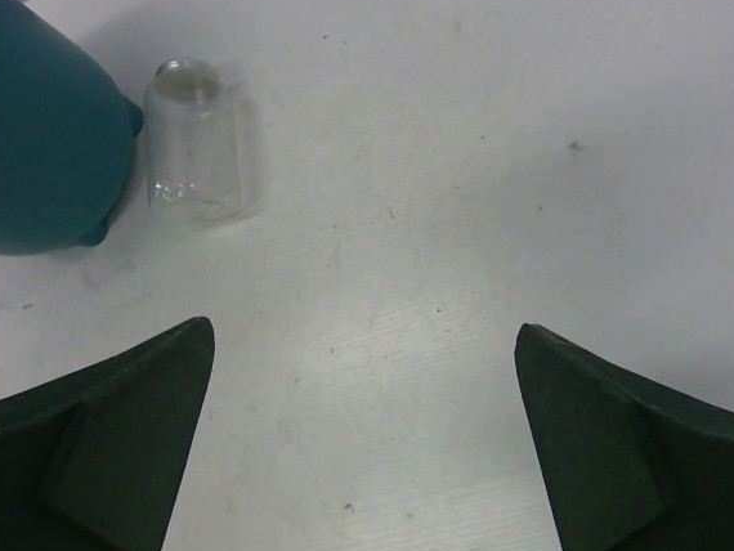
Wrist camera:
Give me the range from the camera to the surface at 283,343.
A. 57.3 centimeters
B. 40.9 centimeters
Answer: B
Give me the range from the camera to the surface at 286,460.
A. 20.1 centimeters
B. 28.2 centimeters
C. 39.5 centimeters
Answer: C
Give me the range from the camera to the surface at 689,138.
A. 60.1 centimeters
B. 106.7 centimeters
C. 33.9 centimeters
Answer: C
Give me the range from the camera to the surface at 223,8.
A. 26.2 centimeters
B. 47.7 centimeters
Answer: B
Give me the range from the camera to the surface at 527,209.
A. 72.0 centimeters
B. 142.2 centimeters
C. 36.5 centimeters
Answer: C
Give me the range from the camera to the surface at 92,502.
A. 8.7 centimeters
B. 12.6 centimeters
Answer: A
